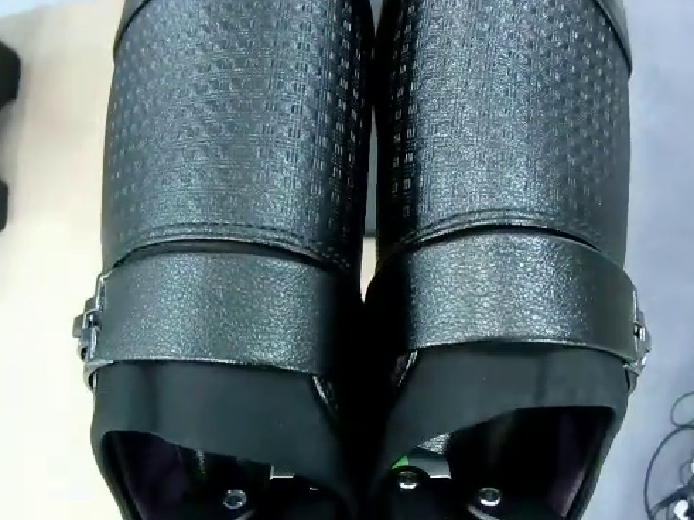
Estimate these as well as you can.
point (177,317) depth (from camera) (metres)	0.10
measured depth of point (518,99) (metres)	0.10
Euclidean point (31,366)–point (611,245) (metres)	0.46
